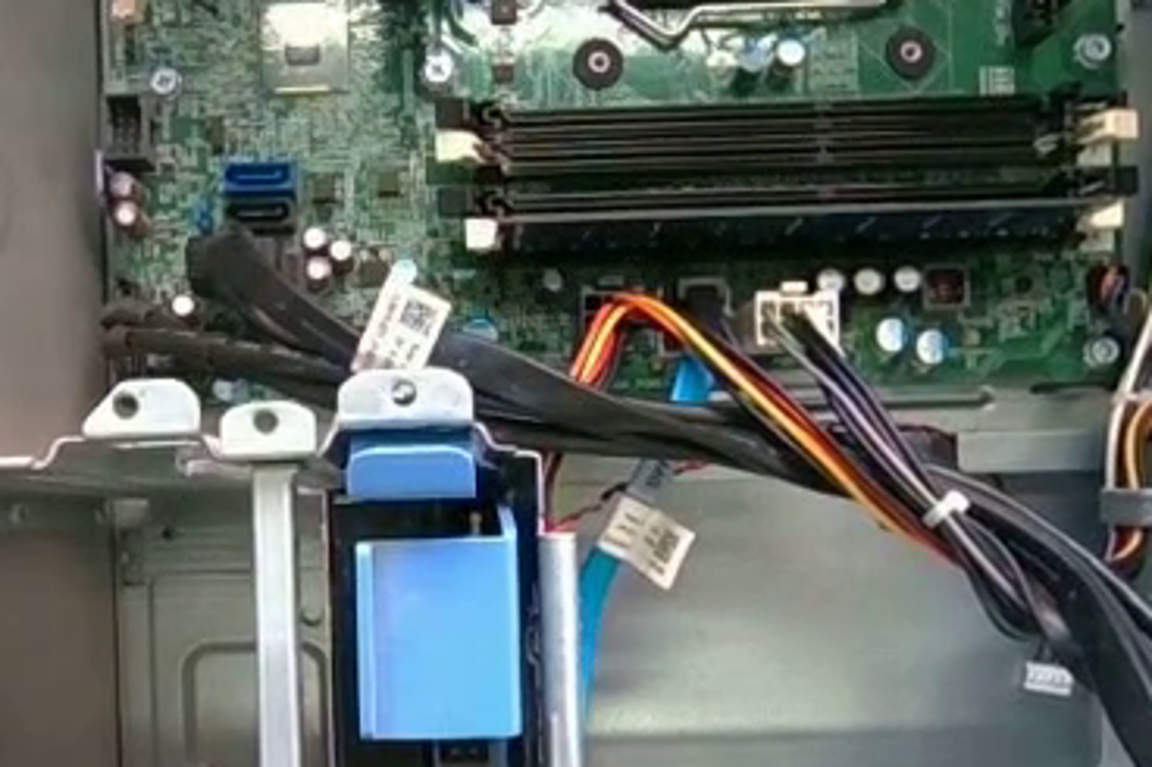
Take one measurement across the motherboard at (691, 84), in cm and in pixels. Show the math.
Real size ≈ 24.4 cm
Edges: (104, 84), (1119, 84)
Size in the image = 1119 - 104 = 1015 px
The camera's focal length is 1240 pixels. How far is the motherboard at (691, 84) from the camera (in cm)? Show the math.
Depth = focal length · real size / size in the image = 1240 · 24.4 / 1015 = 29.8 cm
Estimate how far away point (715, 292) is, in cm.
27.4
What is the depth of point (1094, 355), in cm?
29.4
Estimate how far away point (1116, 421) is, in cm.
28.3
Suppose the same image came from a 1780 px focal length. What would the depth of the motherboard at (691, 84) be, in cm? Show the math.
Depth = focal length · real size / size in the image = 1780 · 24.4 / 1015 = 42.8 cm
